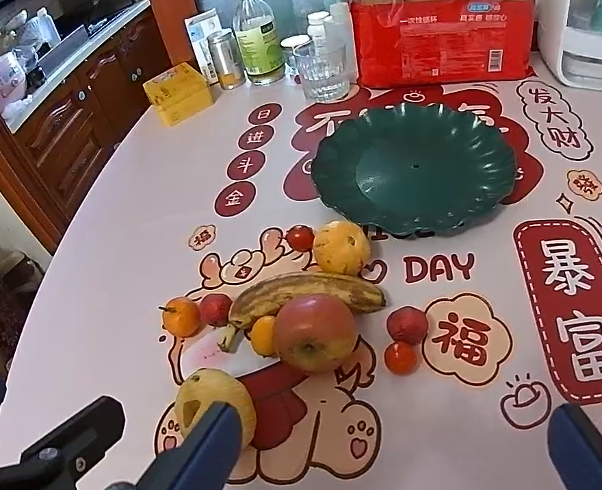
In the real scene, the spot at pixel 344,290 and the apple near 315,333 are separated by 6.3 cm, point to point.
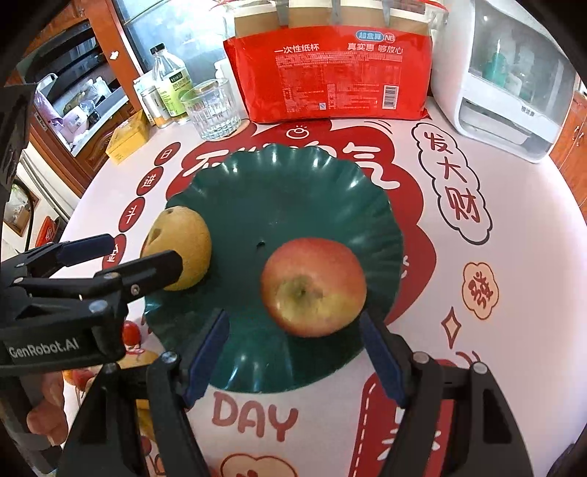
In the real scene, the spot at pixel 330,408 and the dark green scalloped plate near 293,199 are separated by 19.0 cm, point to point.
